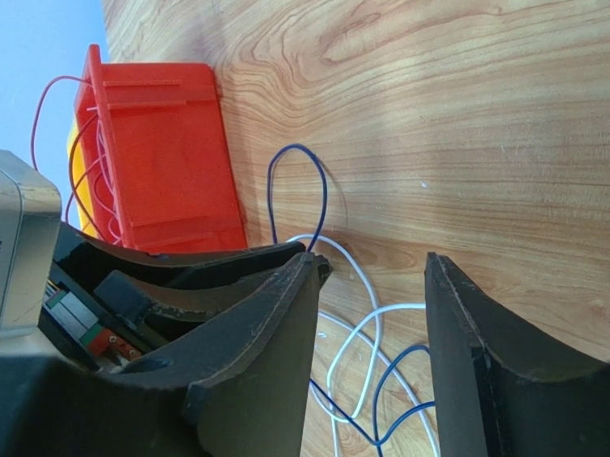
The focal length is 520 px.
Is pixel 223,79 nearer the camera than pixel 560,178, or is it the reverse?
Answer: Pixel 560,178 sits closer.
Is pixel 471,435 nearer the camera than pixel 416,451, or is it the reverse?
Answer: Pixel 471,435 sits closer.
Is pixel 257,295 nearer the camera than pixel 25,298, or is it the reverse?
Answer: Pixel 257,295 sits closer.
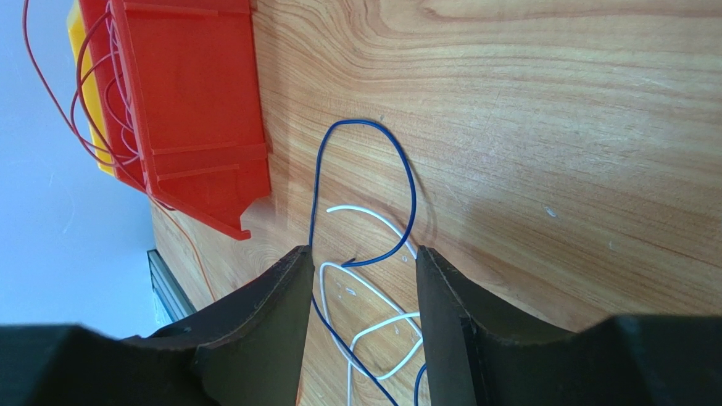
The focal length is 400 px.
Is pixel 626,203 nearer the camera than pixel 528,179, or is it the reverse?
Answer: Pixel 626,203 sits closer.
Is pixel 545,325 nearer the camera than pixel 653,301, or is it the reverse?
Answer: Pixel 545,325 sits closer.
Is pixel 353,303 nearer the camera than pixel 131,170, or is it the reverse?
Answer: Pixel 353,303 sits closer.
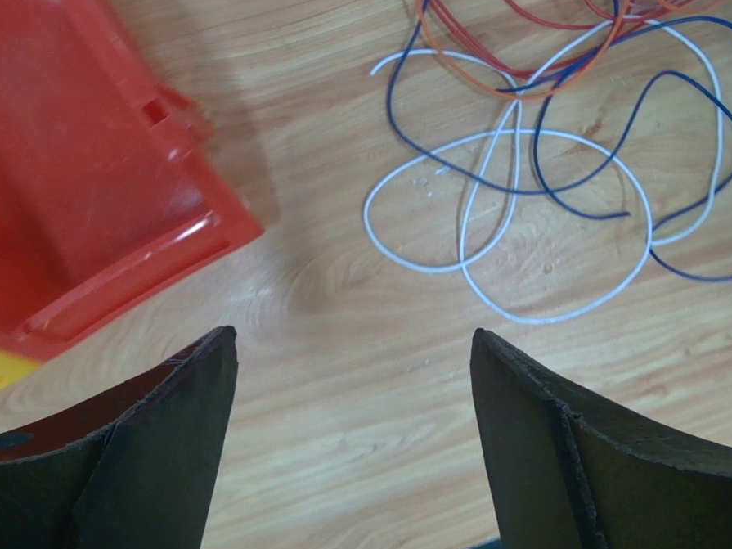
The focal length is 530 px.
Is pixel 705,139 nearer the camera than pixel 200,240, or is it the reverse?
Answer: Pixel 200,240 sits closer.
Is pixel 13,436 nearer the camera than pixel 583,47, or is it the reverse?
Answer: Pixel 13,436 sits closer.
